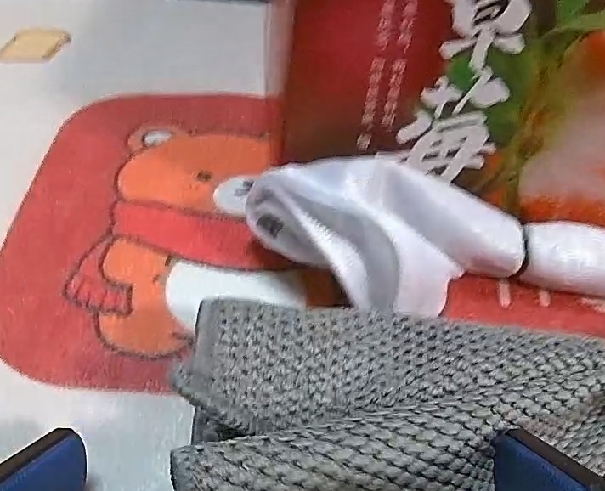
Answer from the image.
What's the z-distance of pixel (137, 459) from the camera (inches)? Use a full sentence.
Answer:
From the lens, pixel (137, 459) is about 6.3 in away.
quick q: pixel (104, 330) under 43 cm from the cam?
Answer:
Yes.
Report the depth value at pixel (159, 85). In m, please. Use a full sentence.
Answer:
Along the camera's viewing axis, pixel (159, 85) is 0.317 m out.
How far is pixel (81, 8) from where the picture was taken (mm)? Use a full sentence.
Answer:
The distance between the lens and pixel (81, 8) is 399 mm.
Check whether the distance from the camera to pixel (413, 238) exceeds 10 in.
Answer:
No.
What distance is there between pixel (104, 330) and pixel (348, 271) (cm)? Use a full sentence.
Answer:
The distance of pixel (104, 330) from pixel (348, 271) is about 7.8 cm.
